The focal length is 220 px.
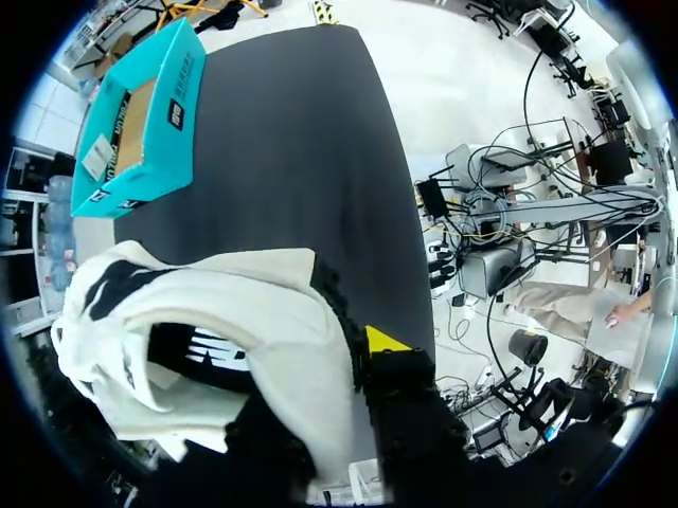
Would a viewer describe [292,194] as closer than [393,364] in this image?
No

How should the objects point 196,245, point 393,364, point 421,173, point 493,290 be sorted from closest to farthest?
1. point 393,364
2. point 196,245
3. point 493,290
4. point 421,173

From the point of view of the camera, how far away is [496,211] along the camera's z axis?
3.001 ft

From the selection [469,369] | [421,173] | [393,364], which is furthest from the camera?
[469,369]

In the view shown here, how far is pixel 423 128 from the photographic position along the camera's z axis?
116.0 centimetres

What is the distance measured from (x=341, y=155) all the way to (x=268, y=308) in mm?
354

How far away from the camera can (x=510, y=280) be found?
0.784 metres

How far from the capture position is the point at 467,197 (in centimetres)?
101.3

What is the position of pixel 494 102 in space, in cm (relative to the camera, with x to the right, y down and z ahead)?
(120.6, -118.6, 123.7)

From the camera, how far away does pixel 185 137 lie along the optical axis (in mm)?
308

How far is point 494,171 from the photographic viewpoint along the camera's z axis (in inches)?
34.10

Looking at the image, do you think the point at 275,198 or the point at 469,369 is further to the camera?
the point at 469,369

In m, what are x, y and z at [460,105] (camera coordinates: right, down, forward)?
(0.803, -1.003, 1.197)

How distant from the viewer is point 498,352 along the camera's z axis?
131.7cm

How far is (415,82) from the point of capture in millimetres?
1161

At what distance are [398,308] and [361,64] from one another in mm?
532

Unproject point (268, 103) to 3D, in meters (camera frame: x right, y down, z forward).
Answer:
(-0.156, -0.286, 0.358)

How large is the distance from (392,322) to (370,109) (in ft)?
1.375

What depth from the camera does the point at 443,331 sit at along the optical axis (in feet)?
4.077

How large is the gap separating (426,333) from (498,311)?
51.77 inches

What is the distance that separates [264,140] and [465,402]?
2.050 metres

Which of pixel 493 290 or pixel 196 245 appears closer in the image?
pixel 196 245

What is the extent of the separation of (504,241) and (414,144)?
2.424 ft
